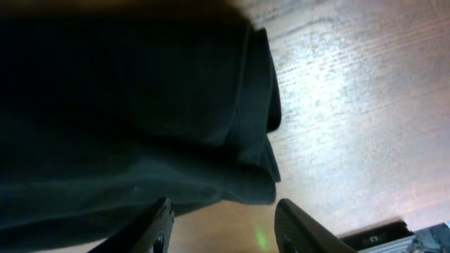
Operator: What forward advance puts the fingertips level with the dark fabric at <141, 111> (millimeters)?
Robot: ~32 mm
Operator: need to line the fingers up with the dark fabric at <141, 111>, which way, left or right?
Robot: left
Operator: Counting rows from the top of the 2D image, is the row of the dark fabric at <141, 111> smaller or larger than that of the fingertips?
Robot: smaller
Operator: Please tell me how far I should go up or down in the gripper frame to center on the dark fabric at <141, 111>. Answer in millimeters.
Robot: up 31 mm
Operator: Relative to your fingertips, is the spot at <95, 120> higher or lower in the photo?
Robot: higher
